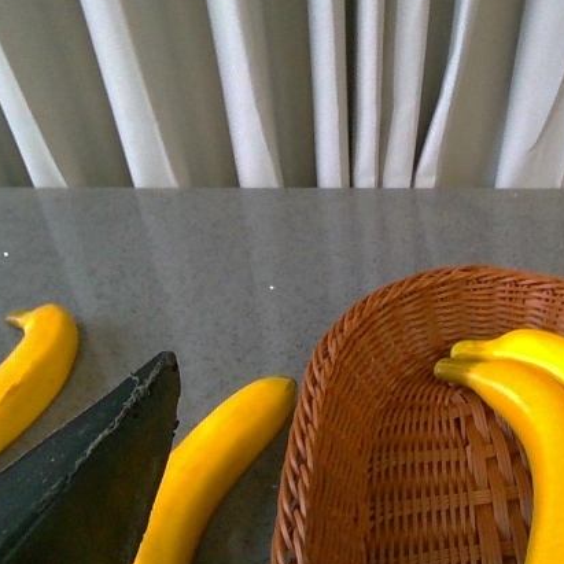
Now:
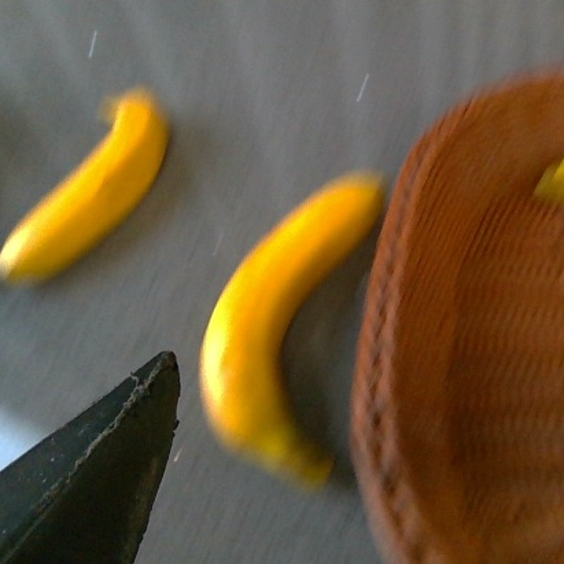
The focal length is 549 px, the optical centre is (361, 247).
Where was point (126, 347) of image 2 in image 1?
out of view
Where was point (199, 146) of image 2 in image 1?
[112, 346]
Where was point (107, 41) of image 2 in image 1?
[22, 246]
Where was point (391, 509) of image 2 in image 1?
out of view
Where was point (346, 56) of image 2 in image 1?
[257, 255]
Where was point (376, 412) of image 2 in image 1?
out of view
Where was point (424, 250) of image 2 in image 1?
[335, 441]
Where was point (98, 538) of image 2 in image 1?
on the gripper
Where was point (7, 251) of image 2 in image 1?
out of view
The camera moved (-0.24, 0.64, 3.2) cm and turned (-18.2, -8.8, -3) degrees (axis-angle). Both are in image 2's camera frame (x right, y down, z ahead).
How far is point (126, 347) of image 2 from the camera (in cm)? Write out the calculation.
Match in image 1: out of view, so can't triangulate
Estimated depth ≈ 32.7 cm
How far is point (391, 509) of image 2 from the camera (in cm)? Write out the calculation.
Match in image 1: out of view, so can't triangulate
Estimated depth ≈ 20.2 cm
